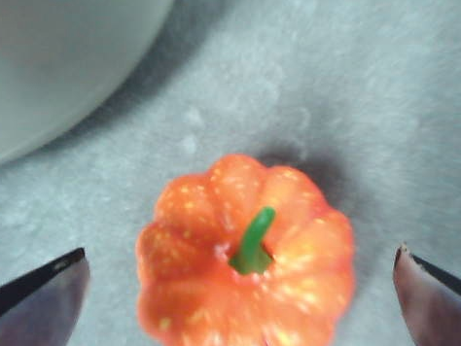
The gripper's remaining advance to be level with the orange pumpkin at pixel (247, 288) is 0.3 in.
